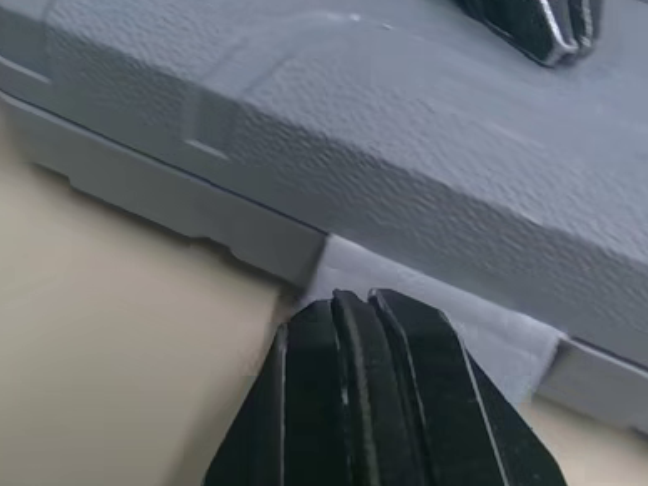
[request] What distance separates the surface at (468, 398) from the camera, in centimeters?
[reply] Approximately 6.7 centimeters.
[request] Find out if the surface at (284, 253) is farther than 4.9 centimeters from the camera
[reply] yes
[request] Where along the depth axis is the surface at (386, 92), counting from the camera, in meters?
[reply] Roughly 0.096 meters.
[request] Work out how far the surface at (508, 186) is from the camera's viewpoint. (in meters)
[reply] Close to 0.089 meters.
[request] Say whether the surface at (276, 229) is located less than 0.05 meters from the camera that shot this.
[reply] no
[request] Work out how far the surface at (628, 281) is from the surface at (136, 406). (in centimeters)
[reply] Estimated: 7.2 centimeters.
